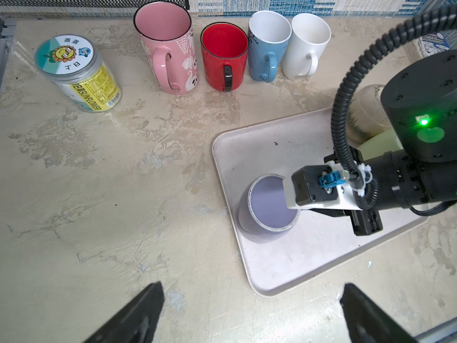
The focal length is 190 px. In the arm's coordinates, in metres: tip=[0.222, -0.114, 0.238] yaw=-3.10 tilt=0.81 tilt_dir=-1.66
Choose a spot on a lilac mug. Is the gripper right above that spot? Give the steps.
Lilac mug: at (163, 25)
Going straight down, the gripper lands at: (231, 249)
Error right in the image ≈ -0.131 m
Error up in the image ≈ 0.347 m
Image right, in the arm's axes = (cos(yaw), sin(yaw)) = (cos(-3.10), sin(-3.10)) = (-0.999, -0.042)
Image up, in the arm's axes = (-sin(yaw), cos(yaw)) = (0.042, -0.999)
Move = error right × image right + error up × image up = -0.131 × (-0.999, -0.042) + 0.347 × (0.042, -0.999) = (0.145, -0.341) m
Target = tip + move = (0.222, -0.114) + (0.145, -0.341) = (0.367, -0.455) m
Length of the move = √(0.145² + (-0.341)²) = 0.371 m
Lined up (within 0.02 m)? 0.371 ≥ 0.02, so no
